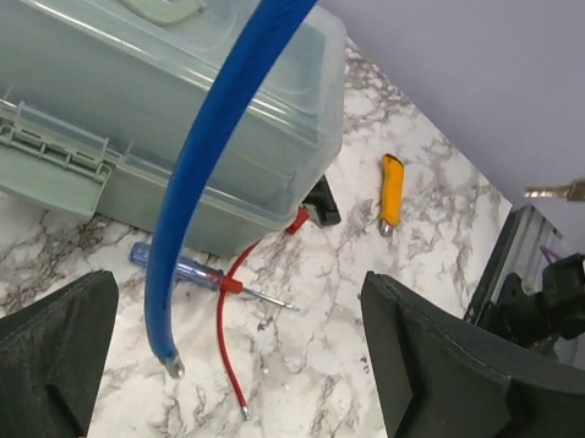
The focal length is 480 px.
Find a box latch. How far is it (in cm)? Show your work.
Location: (42, 160)
Opposite edges: (30, 199), (63, 123)
Apparent span = sqrt((63 - 30)^2 + (199 - 123)^2) = 83 px
Actual span ≈ 6.3 cm
Depth = focal length * actual span / apparent span = 480 * 6.3 / 83 = 36.4 cm
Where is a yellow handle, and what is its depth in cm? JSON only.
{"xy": [393, 167], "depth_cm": 73.5}
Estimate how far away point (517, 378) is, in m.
0.069
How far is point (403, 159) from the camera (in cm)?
79.6
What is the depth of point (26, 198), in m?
0.360
